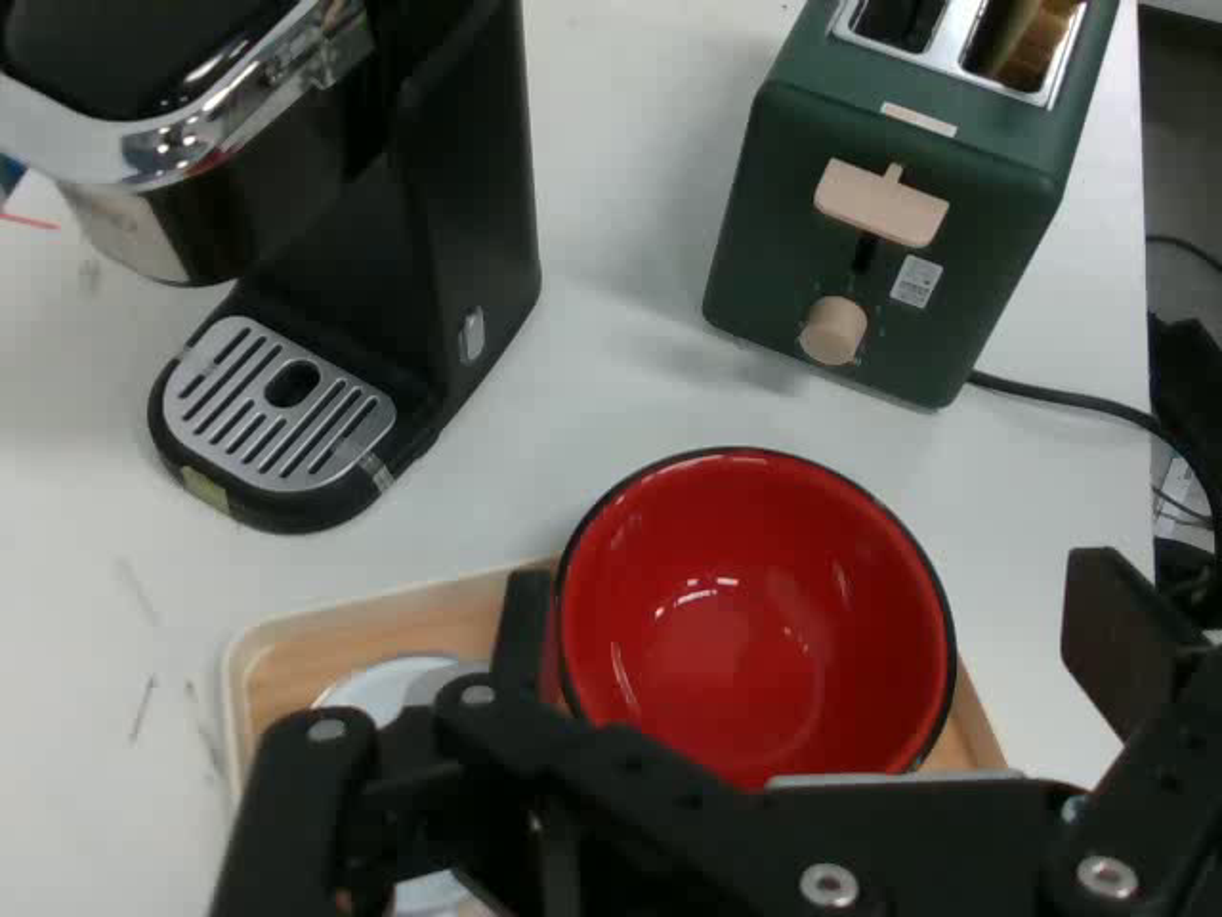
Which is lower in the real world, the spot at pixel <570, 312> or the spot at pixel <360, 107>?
the spot at pixel <570, 312>
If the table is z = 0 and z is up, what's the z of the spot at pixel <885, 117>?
16.1 centimetres
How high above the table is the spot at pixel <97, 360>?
0.0 centimetres
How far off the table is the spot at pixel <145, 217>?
20.4 centimetres
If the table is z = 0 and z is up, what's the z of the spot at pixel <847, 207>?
14.4 centimetres
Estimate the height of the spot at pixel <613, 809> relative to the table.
36.0 centimetres
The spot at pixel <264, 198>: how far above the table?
19.2 centimetres
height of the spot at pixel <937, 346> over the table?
5.6 centimetres
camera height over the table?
46.7 centimetres
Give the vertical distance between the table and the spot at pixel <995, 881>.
36.5 centimetres
